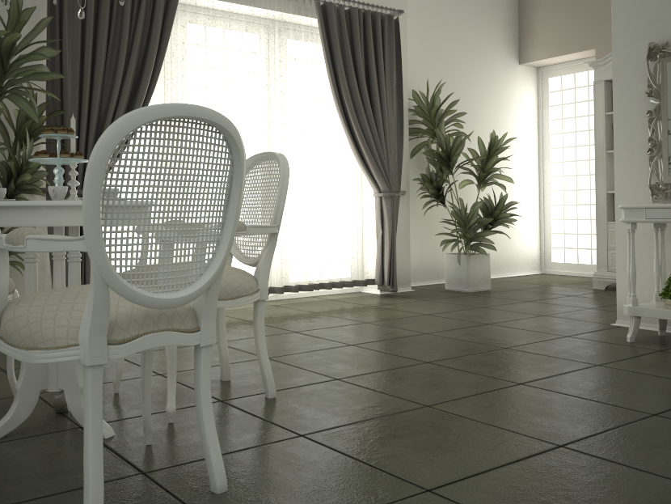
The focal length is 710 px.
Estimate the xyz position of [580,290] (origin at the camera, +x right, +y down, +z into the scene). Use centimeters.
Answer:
(233, 36, 692)

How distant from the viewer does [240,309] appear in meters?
5.79

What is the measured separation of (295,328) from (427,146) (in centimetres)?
320

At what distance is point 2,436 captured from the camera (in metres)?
2.52

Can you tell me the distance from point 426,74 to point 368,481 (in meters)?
6.00

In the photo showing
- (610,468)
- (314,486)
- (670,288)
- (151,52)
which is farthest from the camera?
(151,52)

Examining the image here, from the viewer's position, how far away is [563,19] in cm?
791

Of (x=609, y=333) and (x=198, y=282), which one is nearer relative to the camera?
(x=198, y=282)

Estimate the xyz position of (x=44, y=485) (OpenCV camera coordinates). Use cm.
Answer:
(-84, 67, 210)

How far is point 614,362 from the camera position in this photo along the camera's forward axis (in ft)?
12.2

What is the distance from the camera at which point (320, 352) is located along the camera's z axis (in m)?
4.03

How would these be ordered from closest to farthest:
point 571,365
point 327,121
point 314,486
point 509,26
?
1. point 314,486
2. point 571,365
3. point 327,121
4. point 509,26

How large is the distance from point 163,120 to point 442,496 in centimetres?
126

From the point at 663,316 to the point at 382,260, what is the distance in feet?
9.06

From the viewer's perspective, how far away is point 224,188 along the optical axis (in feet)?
6.43

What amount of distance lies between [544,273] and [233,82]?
15.8 feet

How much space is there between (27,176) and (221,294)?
1944mm

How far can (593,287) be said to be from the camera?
7.07 metres

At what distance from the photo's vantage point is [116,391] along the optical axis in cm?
314

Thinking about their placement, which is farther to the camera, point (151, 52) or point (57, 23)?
point (151, 52)

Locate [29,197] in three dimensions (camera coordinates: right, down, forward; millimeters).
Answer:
(-2096, -370, 4812)

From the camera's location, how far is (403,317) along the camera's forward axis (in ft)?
17.4

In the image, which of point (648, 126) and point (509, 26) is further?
point (509, 26)
